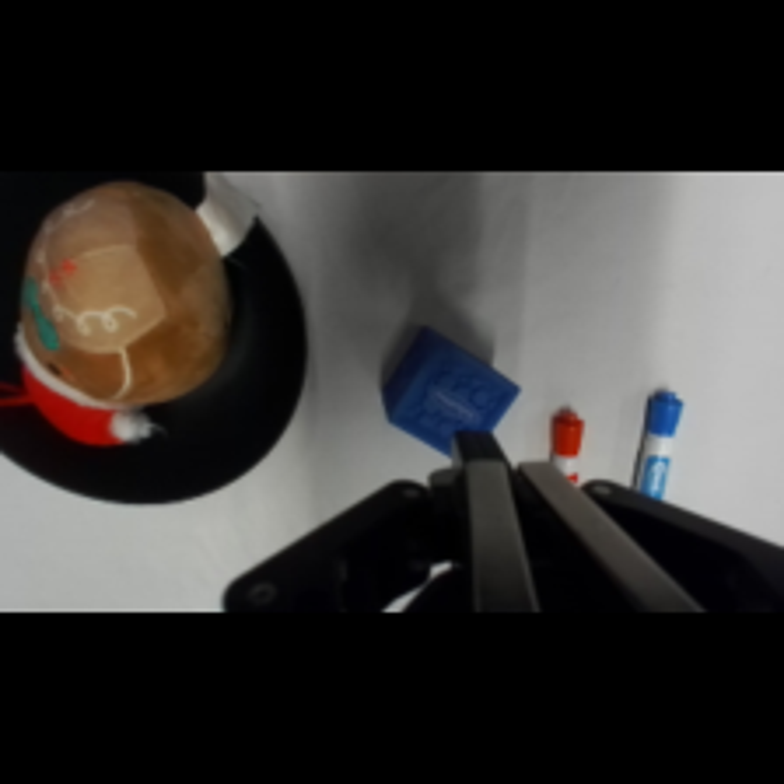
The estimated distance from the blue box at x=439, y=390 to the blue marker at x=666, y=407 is 6.9 inches.
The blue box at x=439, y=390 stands 2.1 inches high.
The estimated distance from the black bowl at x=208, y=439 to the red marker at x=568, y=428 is 9.3 inches.
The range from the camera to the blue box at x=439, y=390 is 9.3 inches.
